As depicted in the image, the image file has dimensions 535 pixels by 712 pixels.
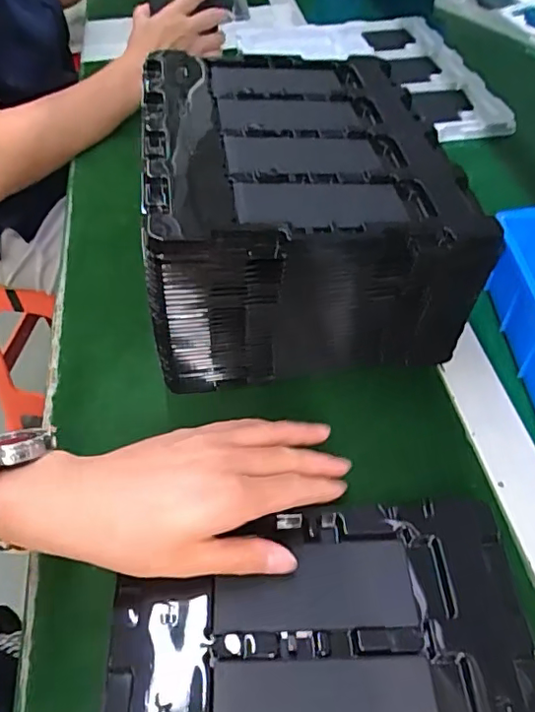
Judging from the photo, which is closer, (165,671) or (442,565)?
(165,671)

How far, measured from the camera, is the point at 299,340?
386mm

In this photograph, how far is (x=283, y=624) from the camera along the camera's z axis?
0.967 feet

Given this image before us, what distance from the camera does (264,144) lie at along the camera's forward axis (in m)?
0.41

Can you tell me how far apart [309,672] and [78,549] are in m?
0.13

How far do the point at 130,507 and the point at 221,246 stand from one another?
0.496ft

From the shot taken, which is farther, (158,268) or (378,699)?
(158,268)

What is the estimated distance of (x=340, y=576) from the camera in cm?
31.1

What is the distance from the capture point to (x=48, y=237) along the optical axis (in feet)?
2.67

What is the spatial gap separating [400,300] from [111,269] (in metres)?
0.27

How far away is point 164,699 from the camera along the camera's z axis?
27.0cm

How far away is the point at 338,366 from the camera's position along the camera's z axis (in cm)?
41.3

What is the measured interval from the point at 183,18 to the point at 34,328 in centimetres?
85.6

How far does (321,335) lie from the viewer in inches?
15.18

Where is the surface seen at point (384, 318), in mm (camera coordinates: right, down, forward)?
(79, -25, 382)

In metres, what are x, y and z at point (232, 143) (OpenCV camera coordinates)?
(-0.026, -0.154, 0.410)

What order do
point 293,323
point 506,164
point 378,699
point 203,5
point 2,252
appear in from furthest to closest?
point 506,164
point 2,252
point 203,5
point 293,323
point 378,699

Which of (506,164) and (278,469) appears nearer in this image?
(278,469)

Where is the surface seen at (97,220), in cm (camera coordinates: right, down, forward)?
(-17.7, -14.1, 58.1)

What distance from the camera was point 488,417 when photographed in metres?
0.41

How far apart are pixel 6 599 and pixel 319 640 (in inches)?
14.11

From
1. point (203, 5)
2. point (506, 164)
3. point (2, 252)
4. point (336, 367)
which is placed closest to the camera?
point (336, 367)

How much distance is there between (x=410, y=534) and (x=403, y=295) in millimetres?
150
